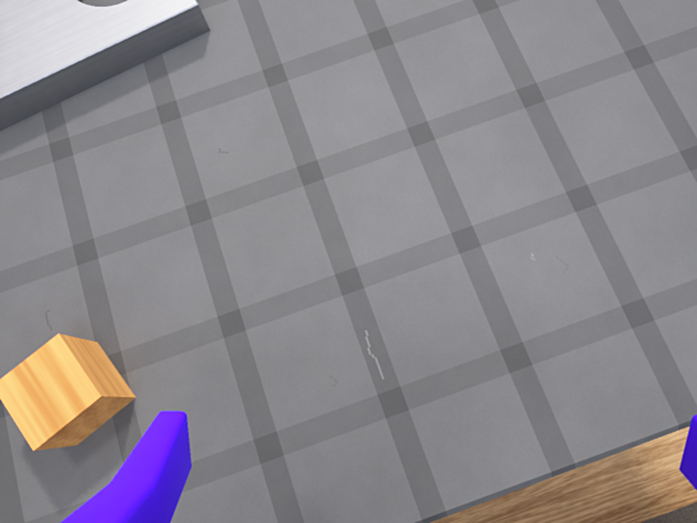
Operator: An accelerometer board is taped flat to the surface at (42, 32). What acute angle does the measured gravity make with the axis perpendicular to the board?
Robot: 0°
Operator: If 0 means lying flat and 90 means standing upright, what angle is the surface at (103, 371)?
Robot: 90°
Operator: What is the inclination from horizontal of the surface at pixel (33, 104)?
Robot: 90°
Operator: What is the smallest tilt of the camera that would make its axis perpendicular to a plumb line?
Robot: 75°
